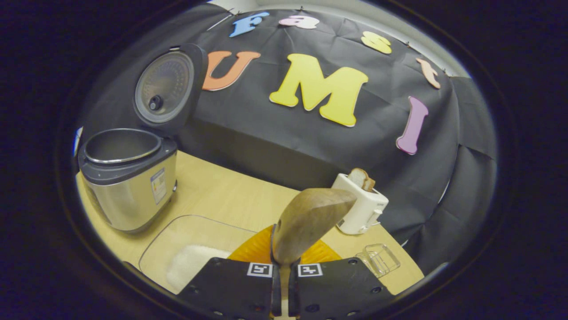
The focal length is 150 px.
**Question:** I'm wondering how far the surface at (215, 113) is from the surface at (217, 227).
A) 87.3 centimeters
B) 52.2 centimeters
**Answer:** B) 52.2 centimeters

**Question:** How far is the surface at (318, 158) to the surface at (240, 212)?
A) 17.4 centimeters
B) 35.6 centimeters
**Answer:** B) 35.6 centimeters

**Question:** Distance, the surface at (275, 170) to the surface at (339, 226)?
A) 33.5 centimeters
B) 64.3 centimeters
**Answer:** A) 33.5 centimeters

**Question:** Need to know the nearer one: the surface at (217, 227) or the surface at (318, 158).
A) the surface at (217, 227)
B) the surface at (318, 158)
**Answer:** A) the surface at (217, 227)

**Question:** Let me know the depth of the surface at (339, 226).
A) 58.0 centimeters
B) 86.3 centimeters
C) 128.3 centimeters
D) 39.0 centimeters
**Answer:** D) 39.0 centimeters

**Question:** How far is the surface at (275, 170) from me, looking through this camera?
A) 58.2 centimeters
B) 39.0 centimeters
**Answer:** A) 58.2 centimeters

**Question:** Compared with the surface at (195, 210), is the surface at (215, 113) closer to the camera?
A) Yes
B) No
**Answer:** B) No

